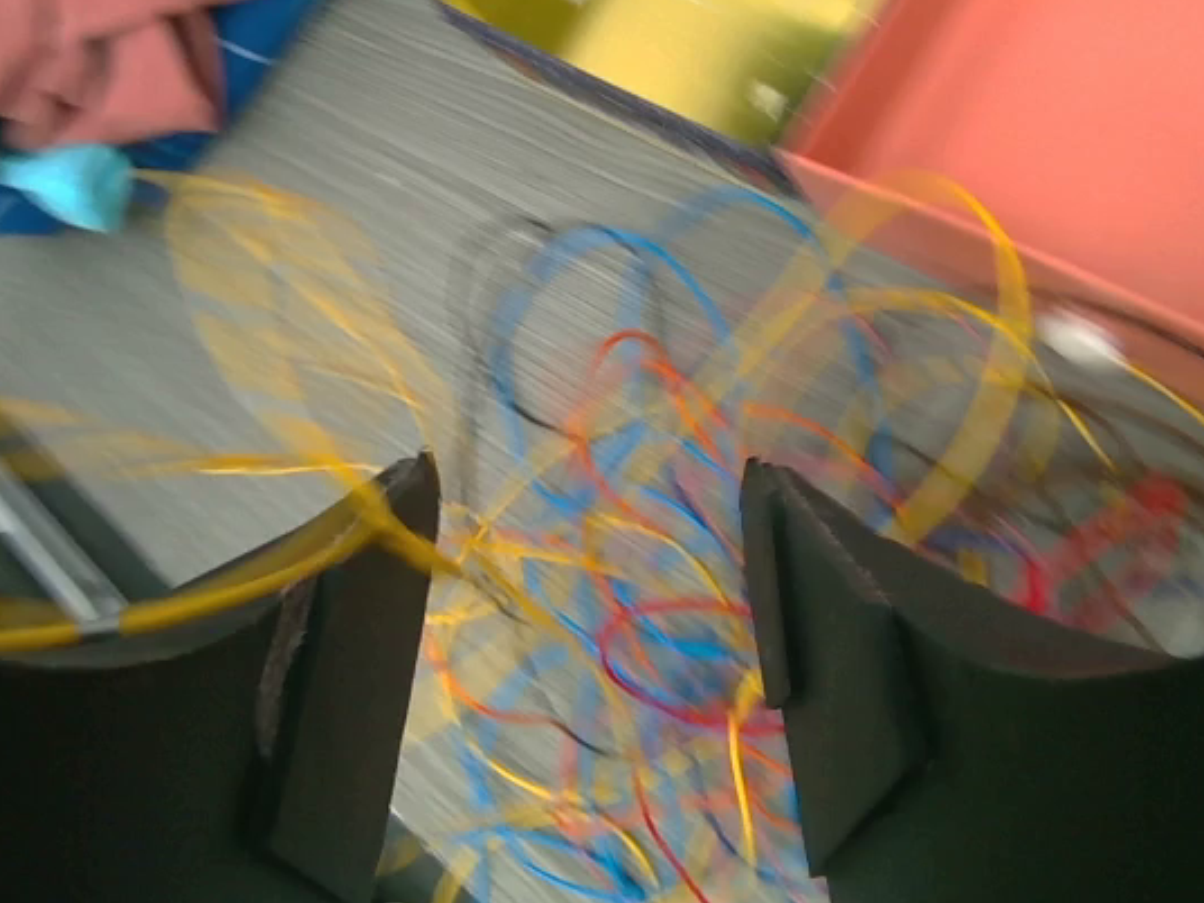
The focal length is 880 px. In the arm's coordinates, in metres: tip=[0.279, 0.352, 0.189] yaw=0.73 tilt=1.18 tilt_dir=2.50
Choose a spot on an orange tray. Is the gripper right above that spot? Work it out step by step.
Orange tray: pixel (1095, 50)
Where the gripper would land: (813, 547)
Offset right in the picture ≈ 0.101 m
Offset up in the picture ≈ 0.153 m
Picture right, in the arm's axes = (cos(yaw), sin(yaw)) = (cos(0.73), sin(0.73)) = (0.745, 0.667)
Picture up, in the arm's axes = (-sin(yaw), cos(yaw)) = (-0.667, 0.745)
Move = offset right × picture right + offset up × picture up = 0.101 × (0.745, 0.667) + 0.153 × (-0.667, 0.745) = (-0.027, 0.181) m
Target = tip + move = (0.279, 0.352) + (-0.027, 0.181) = (0.252, 0.533) m
Distance to move = √((-0.027)² + 0.181²) = 0.183 m
Lined up (within 0.02 m)? 0.183 ≥ 0.02, so no
